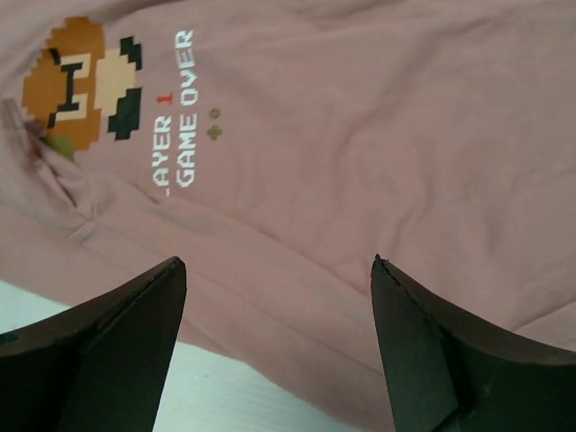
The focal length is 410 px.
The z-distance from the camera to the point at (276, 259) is 266 mm.
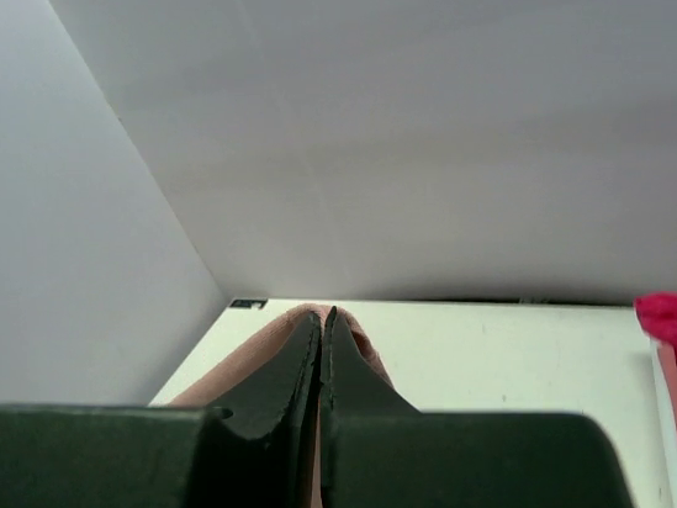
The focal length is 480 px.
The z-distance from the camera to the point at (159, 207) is 1108 mm.
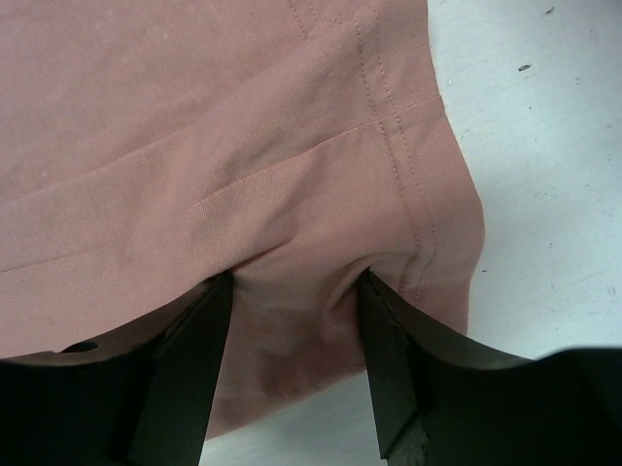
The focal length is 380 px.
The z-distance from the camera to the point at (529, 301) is 150 mm.
